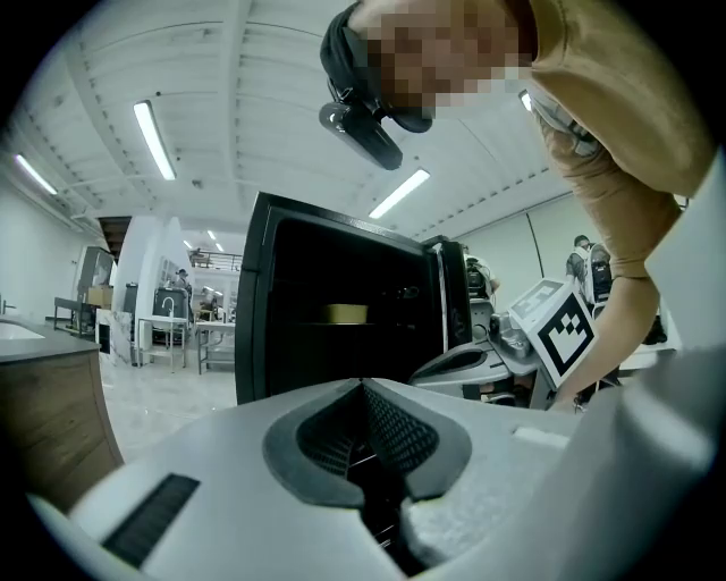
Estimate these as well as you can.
Input: which one closer to camera, the spot at 487,388 or the spot at 211,201?
Output: The spot at 487,388.
Input: camera to the spot at 478,368 longer than camera to the spot at 365,217?
Output: No.
Input: Let me know the depth of the spot at 477,180.
Output: 2.1 meters.
Input: Has the spot at 330,205 got more than 2 meters of space between it and the camera?
Output: Yes.
